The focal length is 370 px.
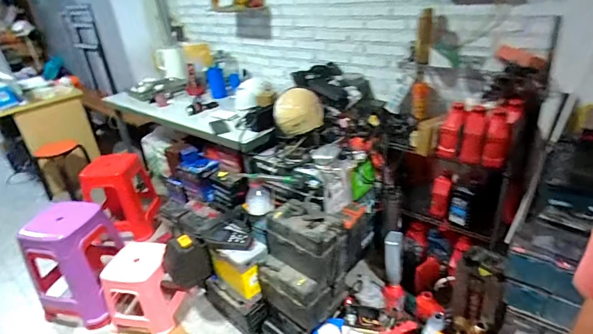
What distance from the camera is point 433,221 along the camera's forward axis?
1.679 m

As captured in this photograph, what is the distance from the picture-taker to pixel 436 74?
1.884m

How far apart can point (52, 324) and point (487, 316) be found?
1.952 meters

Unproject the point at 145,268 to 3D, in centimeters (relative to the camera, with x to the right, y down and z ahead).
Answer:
(-68.7, 46.2, 166.7)

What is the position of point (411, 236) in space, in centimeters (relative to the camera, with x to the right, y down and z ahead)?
(56.1, 33.8, 178.2)

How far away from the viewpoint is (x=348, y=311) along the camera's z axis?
1.425m

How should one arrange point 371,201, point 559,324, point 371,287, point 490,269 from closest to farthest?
point 559,324
point 490,269
point 371,287
point 371,201

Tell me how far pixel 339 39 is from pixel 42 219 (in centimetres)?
178.7

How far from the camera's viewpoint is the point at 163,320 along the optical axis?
1.682m

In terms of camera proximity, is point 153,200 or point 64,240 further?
point 153,200

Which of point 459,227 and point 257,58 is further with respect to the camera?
point 257,58

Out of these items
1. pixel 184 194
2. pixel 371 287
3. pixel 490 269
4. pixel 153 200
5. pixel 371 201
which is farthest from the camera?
pixel 153 200

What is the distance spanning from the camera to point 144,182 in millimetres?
2523

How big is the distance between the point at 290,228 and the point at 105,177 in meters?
1.469

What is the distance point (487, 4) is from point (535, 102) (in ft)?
1.891

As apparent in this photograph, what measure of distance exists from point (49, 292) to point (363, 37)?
2.054m

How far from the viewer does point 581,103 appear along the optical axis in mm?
1251

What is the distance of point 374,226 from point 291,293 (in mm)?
588

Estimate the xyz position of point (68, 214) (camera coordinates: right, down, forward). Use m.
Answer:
(-1.077, 0.224, 1.735)

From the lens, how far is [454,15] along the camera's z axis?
5.615ft

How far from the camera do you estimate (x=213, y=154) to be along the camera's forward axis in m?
1.930

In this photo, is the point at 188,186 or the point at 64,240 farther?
the point at 188,186

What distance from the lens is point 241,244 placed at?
59.97 inches
